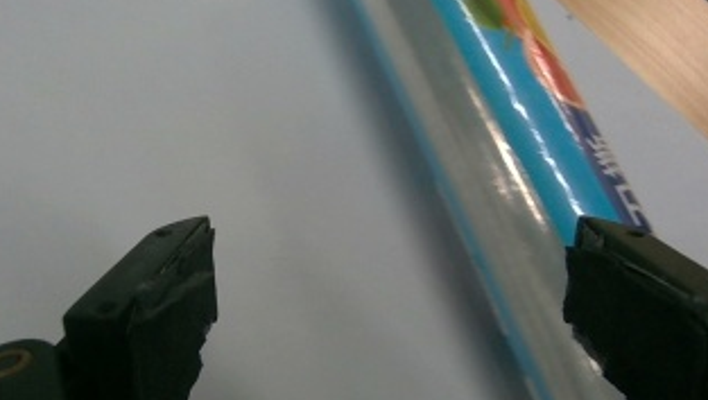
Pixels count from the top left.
How much distance separates the camera from the roll @ <482, 141>? (in millimetres)
179 millimeters
What's the camera depth reading for the spot at pixel <605, 272>? (in millimetres)
86 millimeters
The spot at pixel <265, 30> and the spot at pixel <458, 125>: which of them is farther from the lens?
The spot at pixel <265, 30>
Which is farther from the spot the photo was taken from, the spot at pixel <53, 93> or the spot at pixel <675, 10>?
The spot at pixel <675, 10>
Where along the depth axis is the spot at pixel <268, 71>, counting from the camera? (in millimetres)
220 millimeters
Looking at this photo, what's the depth of the spot at pixel <216, 157>? (in millimetres)
205 millimeters
